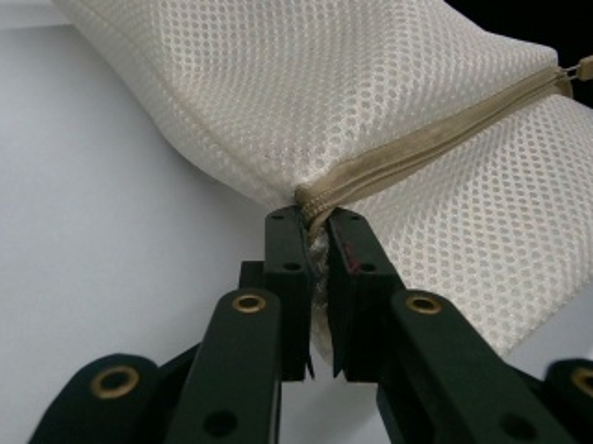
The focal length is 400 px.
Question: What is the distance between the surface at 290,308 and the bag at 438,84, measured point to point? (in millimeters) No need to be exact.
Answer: 99 millimetres.

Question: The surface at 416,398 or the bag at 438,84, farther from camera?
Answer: The bag at 438,84.

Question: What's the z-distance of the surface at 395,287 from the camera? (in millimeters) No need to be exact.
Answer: 77 millimetres.

